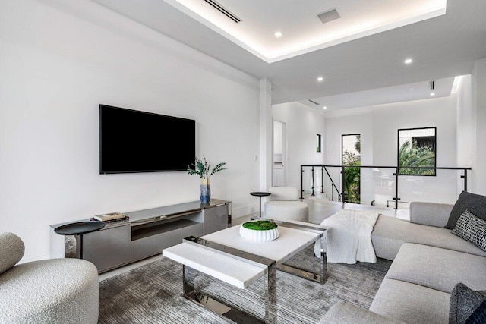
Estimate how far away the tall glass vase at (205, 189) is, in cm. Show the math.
Endpoints: (205, 178), (205, 204)
Actual size ≈ 39.4 cm
Apparent size = 204 − 178 = 26 px
Focal length ≈ 250 px
Distance = focal length × actual size ÷ apparent size = 250 × 39.4 ÷ 26 = 378.8 cm
